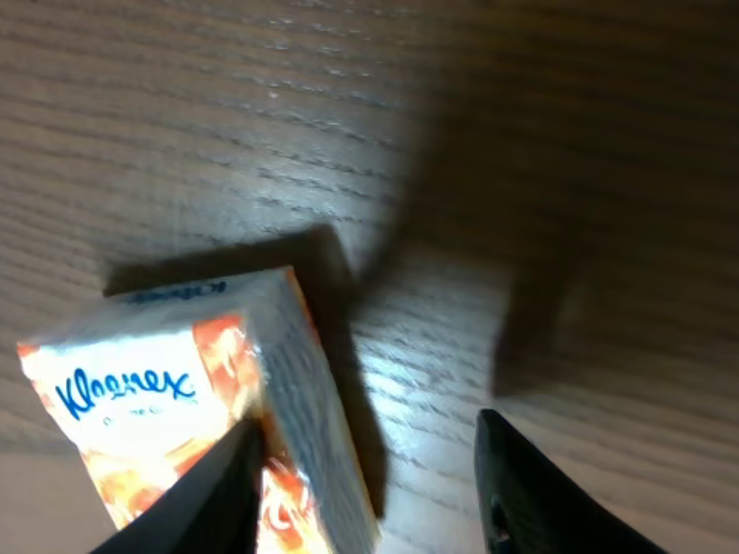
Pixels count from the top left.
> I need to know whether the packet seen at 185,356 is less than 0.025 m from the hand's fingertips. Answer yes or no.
No
